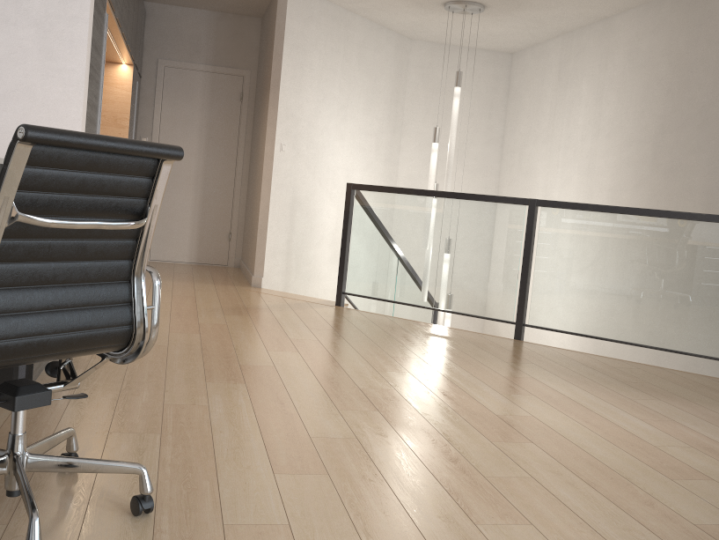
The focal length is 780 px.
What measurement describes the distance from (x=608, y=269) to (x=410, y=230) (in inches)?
59.8

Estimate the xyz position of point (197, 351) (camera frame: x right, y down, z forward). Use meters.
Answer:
(-0.86, 0.44, 4.17)

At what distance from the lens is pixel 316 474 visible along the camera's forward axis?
2549 millimetres

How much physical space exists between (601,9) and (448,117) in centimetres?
249

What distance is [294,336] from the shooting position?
4.86m

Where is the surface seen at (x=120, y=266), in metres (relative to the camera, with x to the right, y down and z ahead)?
(-0.62, -0.01, 2.03)

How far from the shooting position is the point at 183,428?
2.88 m

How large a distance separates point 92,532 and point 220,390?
1.46 metres

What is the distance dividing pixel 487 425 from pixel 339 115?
494cm

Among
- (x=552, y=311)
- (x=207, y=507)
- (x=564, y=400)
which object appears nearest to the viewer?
(x=207, y=507)

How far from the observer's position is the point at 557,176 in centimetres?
769

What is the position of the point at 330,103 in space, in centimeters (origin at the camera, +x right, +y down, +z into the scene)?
(-28, -161, 752)

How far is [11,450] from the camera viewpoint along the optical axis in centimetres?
199

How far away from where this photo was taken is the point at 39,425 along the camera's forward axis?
2.76 metres

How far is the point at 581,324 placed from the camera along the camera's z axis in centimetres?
533

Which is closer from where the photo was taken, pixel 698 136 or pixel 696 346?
pixel 696 346

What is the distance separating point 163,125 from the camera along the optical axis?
818 centimetres

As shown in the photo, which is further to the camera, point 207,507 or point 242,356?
point 242,356

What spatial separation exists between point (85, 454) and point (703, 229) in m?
3.95

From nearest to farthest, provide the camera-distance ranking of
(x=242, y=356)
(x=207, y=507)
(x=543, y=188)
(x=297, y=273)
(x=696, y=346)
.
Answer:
(x=207, y=507) < (x=242, y=356) < (x=696, y=346) < (x=297, y=273) < (x=543, y=188)

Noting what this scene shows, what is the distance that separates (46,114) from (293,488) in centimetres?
229

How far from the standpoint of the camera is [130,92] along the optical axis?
22.7 ft
